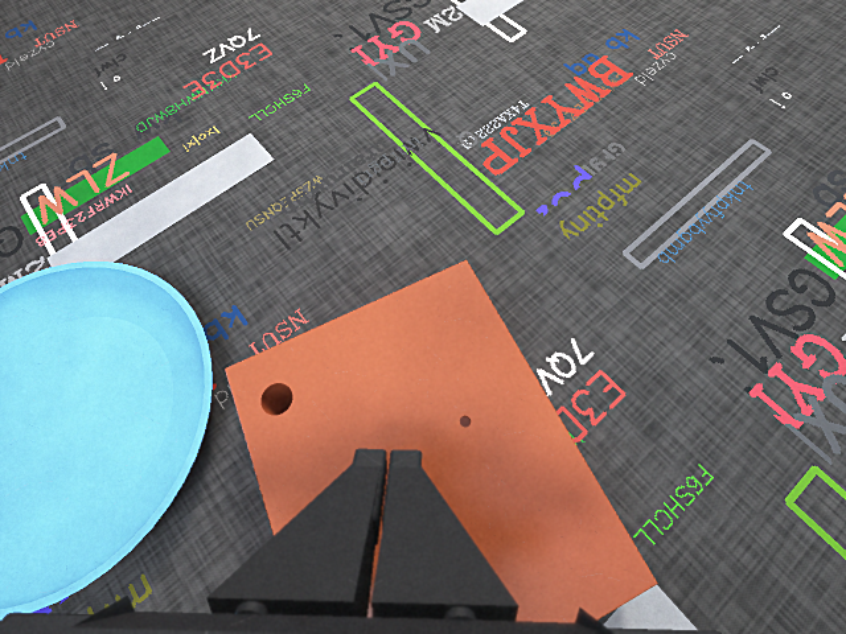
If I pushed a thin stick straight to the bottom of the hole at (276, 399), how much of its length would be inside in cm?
2.4 cm

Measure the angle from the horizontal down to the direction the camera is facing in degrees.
70 degrees

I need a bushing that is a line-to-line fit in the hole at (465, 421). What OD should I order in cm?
0.4 cm

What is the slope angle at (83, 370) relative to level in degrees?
0 degrees

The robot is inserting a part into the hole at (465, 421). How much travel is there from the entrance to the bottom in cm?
0.3 cm

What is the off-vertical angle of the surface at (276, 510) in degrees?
90 degrees

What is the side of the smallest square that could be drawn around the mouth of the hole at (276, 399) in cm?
1.3 cm

